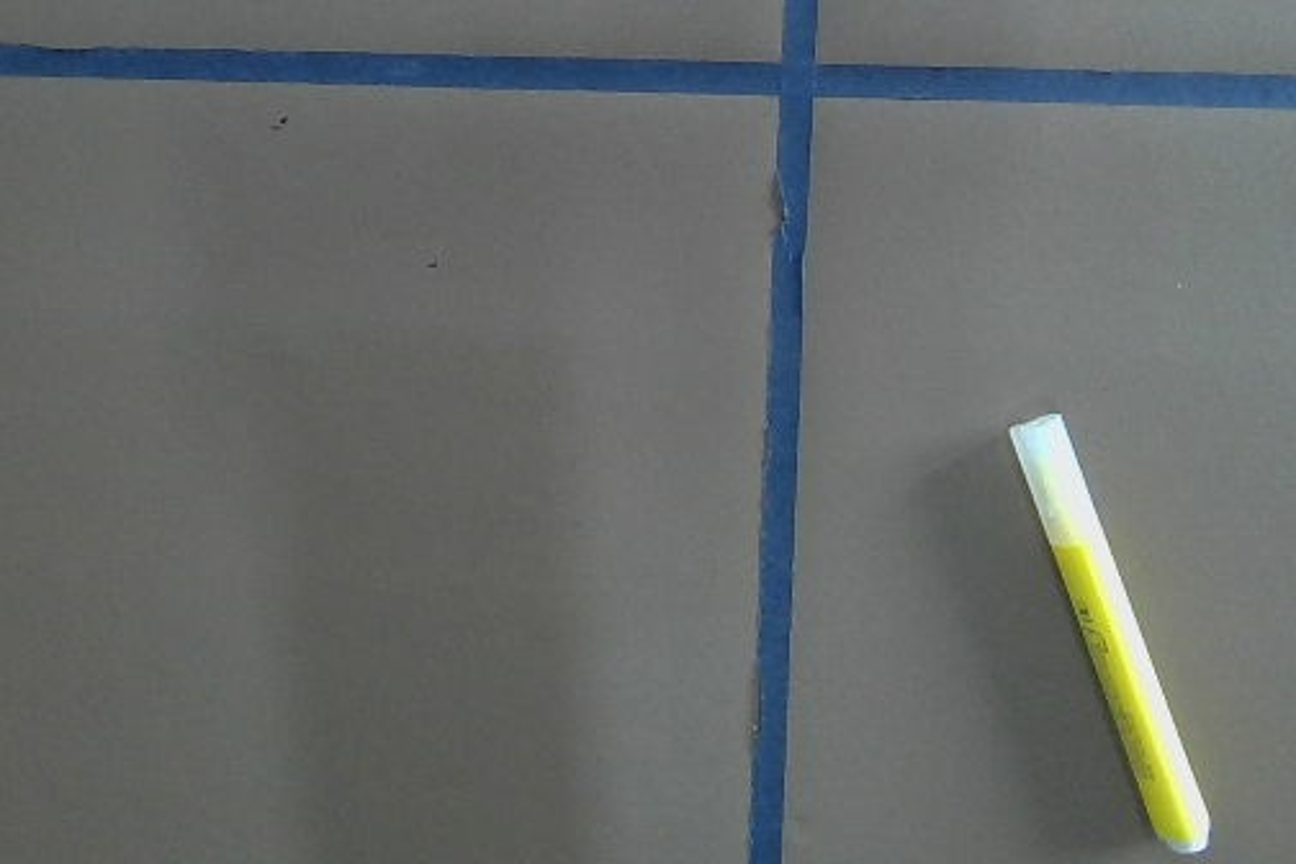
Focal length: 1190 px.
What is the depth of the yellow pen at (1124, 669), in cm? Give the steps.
Real size ≈ 13.3 cm
Edges: (1033, 422), (1191, 851)
Apparent size = √((1191 - 1033)² + (851 - 422)²) = 457 px
Distance = focal length · real size / apparent size = 1190 · 13.3 / 457 = 34.6 cm
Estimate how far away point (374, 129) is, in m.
0.37
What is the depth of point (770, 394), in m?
0.36
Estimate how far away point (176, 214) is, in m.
0.37
